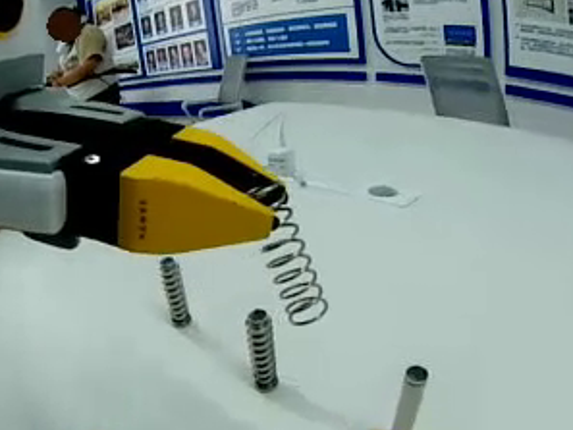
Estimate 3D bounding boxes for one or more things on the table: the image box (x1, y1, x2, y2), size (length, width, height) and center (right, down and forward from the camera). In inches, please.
1. metal cylinder: [247, 309, 278, 391]; [0.5, 0.5, 2.2]; [-0.5, 3.4, 9.3] in

